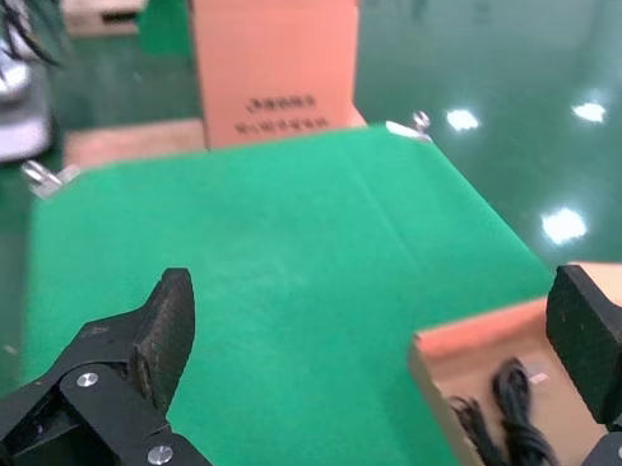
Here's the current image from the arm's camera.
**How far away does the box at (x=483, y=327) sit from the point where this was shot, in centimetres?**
56.4 cm

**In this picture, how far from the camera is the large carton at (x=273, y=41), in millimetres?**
1445 mm

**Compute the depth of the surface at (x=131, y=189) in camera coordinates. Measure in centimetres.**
80.7 cm

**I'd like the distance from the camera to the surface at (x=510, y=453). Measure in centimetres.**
48.3 cm

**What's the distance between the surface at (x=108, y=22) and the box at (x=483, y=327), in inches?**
131.7 in

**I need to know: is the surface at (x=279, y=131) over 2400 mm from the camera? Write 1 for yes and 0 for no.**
0

